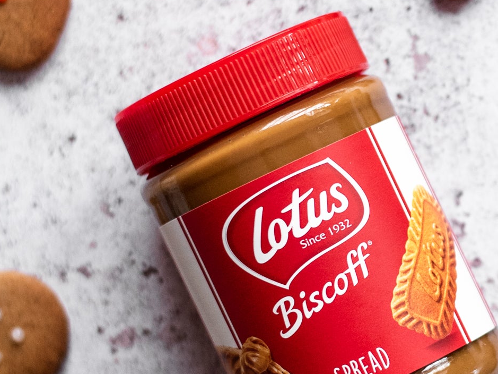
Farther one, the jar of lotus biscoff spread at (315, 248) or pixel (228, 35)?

Pixel (228, 35).

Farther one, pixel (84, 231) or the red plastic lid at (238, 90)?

Pixel (84, 231).

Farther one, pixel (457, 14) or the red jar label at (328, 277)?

Pixel (457, 14).

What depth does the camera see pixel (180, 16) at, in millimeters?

Roughly 502 millimeters.

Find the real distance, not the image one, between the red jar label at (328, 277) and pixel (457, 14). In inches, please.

Roughly 4 inches.

